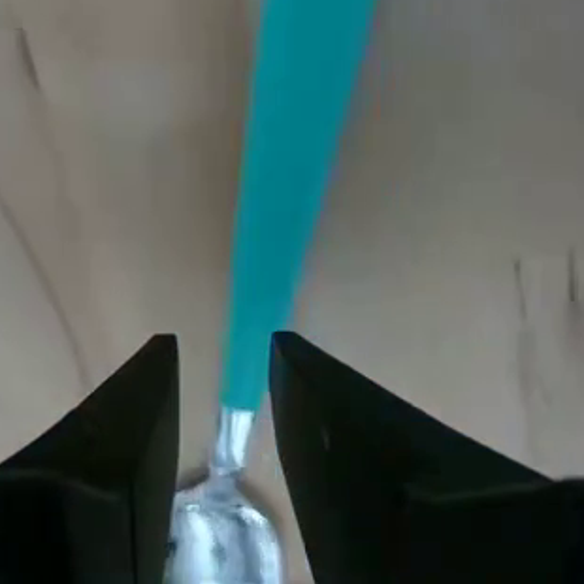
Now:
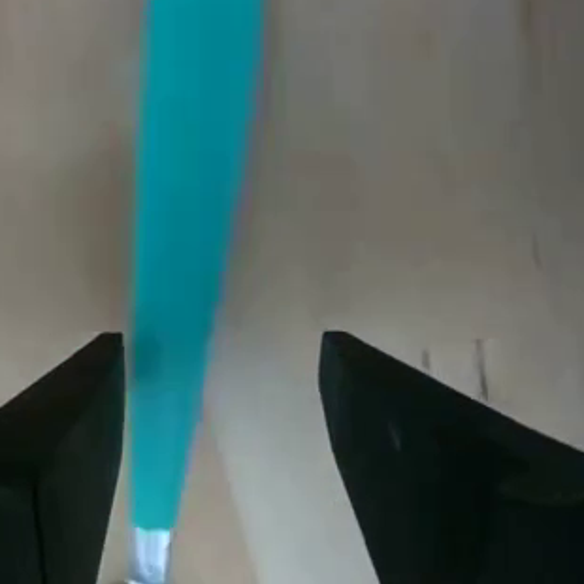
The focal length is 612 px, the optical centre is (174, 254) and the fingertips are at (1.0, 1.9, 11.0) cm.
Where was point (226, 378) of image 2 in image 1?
[322, 268]
